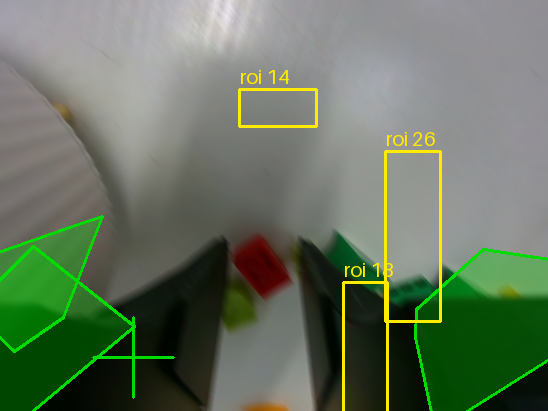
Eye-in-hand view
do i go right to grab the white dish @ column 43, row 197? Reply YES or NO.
NO.
